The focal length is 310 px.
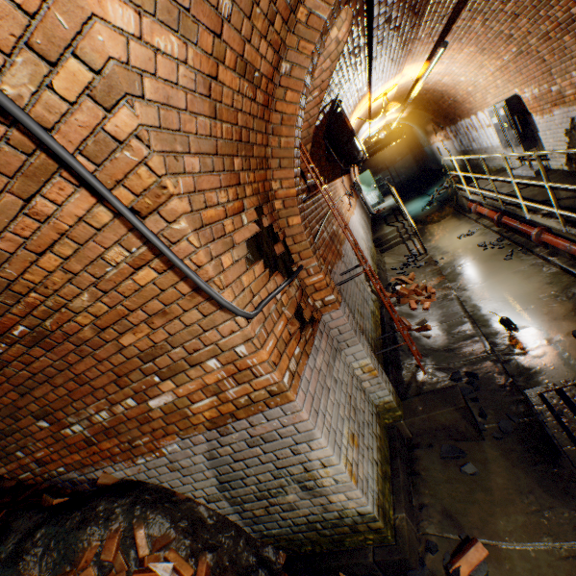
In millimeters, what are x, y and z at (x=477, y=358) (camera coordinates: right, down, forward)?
(2822, 1050, 4521)

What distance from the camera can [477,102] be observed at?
29.7ft

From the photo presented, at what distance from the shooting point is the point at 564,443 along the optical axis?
9.82 ft

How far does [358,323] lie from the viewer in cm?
450

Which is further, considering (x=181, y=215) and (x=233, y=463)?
(x=233, y=463)

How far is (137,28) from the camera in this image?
113 centimetres

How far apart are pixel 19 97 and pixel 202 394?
191 centimetres

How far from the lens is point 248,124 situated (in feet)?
7.40

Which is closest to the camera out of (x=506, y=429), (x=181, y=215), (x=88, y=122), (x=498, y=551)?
(x=88, y=122)

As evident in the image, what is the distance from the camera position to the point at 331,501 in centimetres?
244

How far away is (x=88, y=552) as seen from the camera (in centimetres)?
251

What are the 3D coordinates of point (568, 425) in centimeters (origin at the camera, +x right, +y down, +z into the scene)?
(292, 143, 313)

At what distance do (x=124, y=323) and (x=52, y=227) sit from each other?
745 millimetres

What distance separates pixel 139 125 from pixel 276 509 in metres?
2.98

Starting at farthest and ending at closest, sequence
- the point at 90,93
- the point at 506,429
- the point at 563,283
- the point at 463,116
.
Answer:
the point at 463,116 > the point at 563,283 > the point at 506,429 > the point at 90,93

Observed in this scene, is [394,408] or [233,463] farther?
[394,408]

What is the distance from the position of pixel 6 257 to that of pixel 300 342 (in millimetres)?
1923

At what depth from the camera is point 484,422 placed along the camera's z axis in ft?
11.6

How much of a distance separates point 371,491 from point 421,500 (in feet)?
2.44

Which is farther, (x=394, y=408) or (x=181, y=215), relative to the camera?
(x=394, y=408)

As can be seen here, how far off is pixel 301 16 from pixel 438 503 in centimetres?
433

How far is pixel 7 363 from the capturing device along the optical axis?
2.38 metres

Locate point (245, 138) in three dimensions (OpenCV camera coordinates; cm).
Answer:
(-30, -107, 224)
